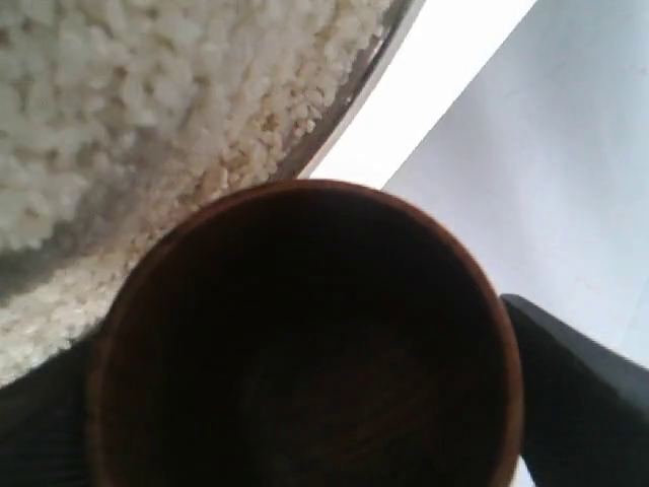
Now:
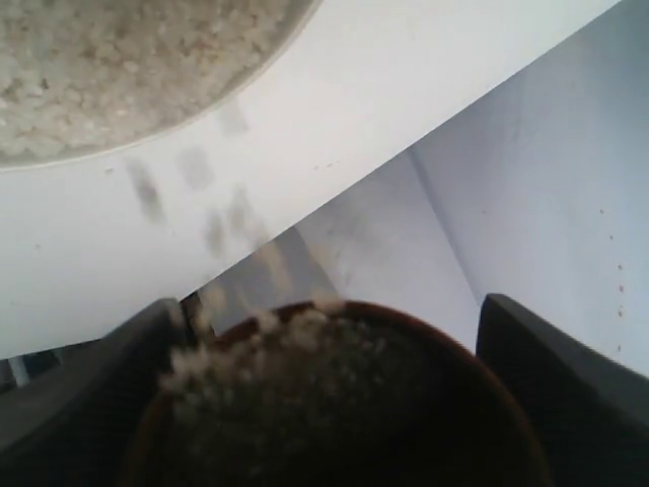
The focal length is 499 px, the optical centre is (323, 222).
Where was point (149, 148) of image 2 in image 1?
out of view
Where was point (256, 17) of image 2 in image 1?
moved
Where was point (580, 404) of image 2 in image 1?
on the gripper
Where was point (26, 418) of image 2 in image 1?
on the gripper
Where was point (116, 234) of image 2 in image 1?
out of view
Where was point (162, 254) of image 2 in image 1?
out of view
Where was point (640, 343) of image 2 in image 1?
out of view
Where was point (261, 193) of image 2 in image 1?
out of view
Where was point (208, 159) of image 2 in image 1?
out of view
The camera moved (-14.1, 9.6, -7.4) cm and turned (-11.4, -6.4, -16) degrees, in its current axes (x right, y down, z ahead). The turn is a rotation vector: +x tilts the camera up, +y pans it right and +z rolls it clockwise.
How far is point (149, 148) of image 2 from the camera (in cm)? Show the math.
In image 1: out of view, so can't triangulate
Depth ~ 26.0 cm
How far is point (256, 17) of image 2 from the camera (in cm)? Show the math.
In image 1: it moved, so can't triangulate
Depth ~ 13.0 cm
